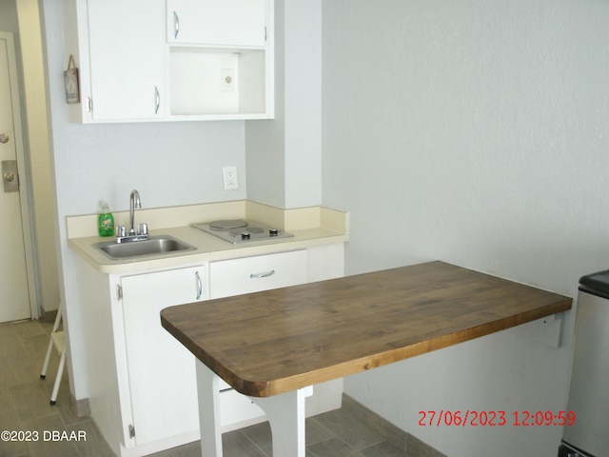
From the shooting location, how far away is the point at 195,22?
2842 millimetres

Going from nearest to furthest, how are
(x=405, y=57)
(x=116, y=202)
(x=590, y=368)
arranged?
(x=590, y=368), (x=405, y=57), (x=116, y=202)

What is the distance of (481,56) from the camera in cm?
222

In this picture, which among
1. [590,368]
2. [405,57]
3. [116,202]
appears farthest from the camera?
[116,202]

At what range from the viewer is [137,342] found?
2633 mm

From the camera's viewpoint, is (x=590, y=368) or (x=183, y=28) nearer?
(x=590, y=368)

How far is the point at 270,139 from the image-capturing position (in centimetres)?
319

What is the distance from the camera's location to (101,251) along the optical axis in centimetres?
270

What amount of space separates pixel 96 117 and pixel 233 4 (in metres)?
0.85

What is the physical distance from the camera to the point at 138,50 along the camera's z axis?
8.93 ft

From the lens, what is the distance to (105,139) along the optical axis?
3.01m

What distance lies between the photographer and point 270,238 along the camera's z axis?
2945 mm

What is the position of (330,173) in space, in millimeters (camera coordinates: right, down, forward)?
(134, -281, 3119)

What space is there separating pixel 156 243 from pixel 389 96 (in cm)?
133

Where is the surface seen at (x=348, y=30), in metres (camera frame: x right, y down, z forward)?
(0.21, -0.93, 2.87)

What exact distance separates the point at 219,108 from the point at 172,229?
0.71 meters

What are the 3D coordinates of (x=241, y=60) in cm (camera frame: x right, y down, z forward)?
(-34, -91, 328)

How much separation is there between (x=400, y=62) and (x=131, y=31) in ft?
3.90

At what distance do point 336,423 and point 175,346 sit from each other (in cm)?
91

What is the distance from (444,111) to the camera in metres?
2.40

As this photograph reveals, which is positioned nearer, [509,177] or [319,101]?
[509,177]

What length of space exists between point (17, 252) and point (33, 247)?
0.37 ft

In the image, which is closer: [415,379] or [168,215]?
[415,379]
